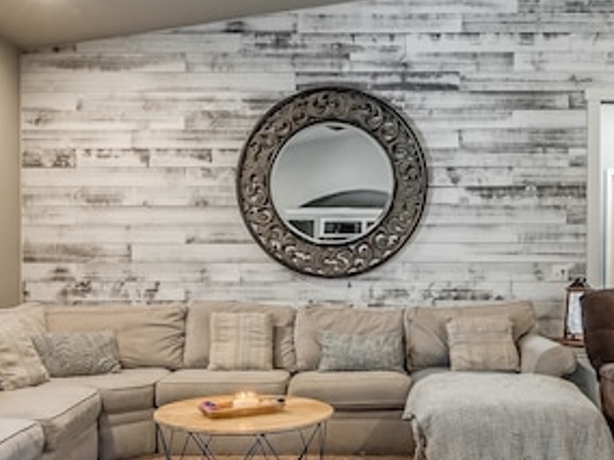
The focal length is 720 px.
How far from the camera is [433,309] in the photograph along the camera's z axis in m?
4.70

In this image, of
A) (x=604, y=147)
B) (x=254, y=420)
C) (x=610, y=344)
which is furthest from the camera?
(x=604, y=147)

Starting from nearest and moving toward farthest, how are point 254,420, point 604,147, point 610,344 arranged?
point 254,420 → point 610,344 → point 604,147

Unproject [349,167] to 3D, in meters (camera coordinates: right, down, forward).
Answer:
(0.30, -0.43, 5.09)

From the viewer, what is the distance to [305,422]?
2.90m

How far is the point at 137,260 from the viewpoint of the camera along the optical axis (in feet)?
17.1

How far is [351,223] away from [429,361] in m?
1.13

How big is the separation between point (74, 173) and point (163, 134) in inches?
27.8

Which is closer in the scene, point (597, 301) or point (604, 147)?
point (597, 301)

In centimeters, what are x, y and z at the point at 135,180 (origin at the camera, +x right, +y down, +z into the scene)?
(-122, -35, 523)

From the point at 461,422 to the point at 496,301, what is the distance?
6.13 ft

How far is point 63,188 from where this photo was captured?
208 inches

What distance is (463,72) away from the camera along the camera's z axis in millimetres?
5103

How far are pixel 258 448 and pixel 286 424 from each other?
4.43ft

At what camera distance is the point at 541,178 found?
16.6 ft

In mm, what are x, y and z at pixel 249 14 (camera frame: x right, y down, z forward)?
(-393, -1502, 5153)

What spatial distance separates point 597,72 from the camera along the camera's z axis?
5.06 meters

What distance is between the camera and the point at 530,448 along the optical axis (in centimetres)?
324

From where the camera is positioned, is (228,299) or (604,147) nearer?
(228,299)

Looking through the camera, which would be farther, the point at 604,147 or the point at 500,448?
the point at 604,147

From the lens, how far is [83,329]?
4.68 m

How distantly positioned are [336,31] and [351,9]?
0.19m

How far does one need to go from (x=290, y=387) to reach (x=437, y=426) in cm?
106
